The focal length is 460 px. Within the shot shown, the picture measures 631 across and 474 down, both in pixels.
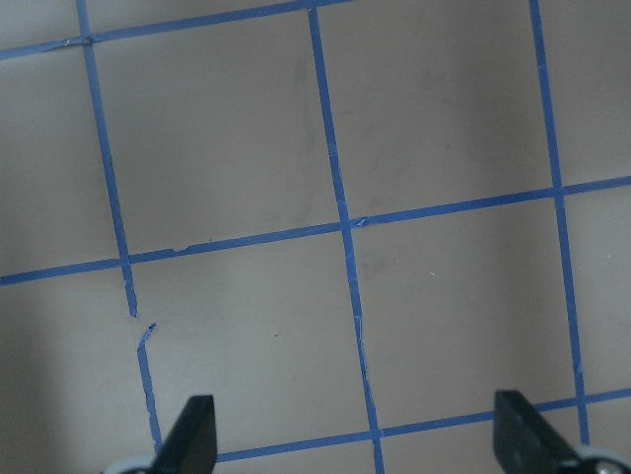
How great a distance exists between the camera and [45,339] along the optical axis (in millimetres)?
500

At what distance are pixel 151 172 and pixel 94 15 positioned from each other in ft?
0.571

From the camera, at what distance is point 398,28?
19.04 inches

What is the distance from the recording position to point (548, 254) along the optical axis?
0.501 metres

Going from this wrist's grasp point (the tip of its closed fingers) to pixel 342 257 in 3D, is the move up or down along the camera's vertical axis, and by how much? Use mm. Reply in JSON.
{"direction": "up", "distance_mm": 38}

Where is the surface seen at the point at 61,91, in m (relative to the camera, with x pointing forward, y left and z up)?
(0.485, 0.272, 0.157)

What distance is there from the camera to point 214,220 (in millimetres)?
495

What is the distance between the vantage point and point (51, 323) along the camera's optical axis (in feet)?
1.637

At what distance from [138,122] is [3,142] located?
0.147 metres

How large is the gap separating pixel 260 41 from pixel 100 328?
1.162 feet

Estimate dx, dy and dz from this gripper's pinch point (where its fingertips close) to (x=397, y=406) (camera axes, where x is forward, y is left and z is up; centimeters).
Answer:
(34.9, -7.8, -12.9)

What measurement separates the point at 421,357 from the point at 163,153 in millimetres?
359

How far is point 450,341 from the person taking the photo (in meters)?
0.506

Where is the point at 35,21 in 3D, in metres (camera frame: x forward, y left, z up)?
(0.480, 0.297, 0.229)

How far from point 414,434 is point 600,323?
241 mm

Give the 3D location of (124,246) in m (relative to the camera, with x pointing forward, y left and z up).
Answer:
(0.495, 0.208, -0.008)

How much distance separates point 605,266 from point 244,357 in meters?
0.411

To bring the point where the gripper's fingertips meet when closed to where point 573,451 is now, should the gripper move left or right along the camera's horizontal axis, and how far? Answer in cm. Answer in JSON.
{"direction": "right", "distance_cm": 5.1}

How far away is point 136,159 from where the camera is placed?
1.609 ft

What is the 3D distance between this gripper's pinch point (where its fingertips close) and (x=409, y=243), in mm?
354

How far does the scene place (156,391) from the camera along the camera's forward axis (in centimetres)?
50.5

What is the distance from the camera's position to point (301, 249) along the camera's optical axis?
49.8cm
